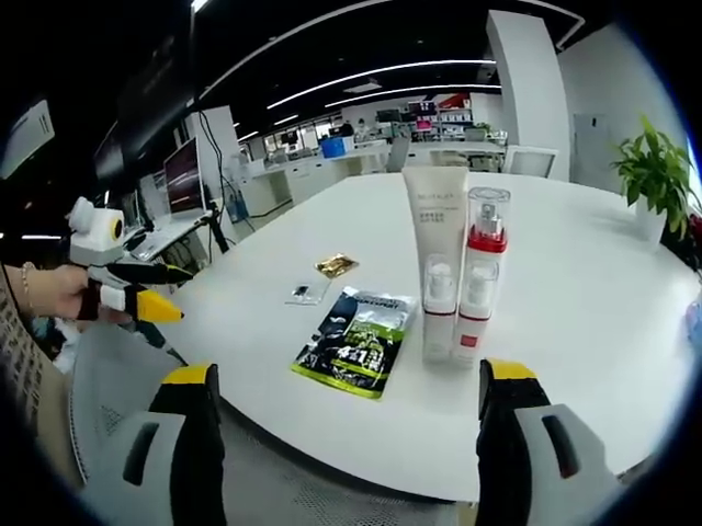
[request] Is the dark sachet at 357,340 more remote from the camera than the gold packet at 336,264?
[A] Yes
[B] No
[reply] B
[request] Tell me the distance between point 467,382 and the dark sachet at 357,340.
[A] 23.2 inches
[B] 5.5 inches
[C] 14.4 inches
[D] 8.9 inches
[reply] B
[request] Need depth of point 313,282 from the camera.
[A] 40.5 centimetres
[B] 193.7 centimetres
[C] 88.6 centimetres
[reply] A
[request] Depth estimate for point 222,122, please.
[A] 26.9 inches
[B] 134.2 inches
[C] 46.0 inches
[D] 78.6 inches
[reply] B
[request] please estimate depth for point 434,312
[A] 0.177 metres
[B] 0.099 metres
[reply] A
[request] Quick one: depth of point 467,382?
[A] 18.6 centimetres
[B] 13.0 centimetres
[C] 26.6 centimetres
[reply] A
